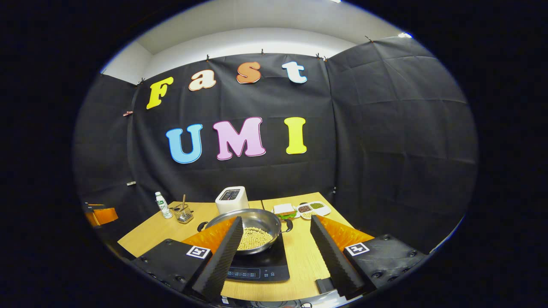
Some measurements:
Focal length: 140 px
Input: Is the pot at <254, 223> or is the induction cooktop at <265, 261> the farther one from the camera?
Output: The pot
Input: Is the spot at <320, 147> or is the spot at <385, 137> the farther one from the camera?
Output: The spot at <320, 147>
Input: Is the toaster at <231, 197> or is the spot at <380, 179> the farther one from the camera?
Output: The spot at <380, 179>
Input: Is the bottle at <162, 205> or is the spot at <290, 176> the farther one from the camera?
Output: The spot at <290, 176>
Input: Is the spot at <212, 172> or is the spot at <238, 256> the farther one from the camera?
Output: The spot at <212, 172>
